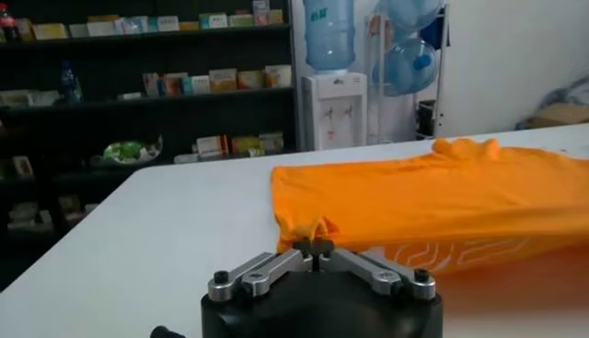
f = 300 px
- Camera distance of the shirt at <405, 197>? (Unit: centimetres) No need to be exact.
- That's 46 cm.
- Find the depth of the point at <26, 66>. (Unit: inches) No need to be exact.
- About 66 in.
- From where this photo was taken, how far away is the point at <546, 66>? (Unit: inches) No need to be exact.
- 81 in.
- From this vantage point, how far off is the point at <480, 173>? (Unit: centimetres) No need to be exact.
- 51 cm.
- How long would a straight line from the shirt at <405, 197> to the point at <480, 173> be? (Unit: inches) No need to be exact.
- I'd say 6 in.
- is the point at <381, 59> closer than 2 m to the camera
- yep
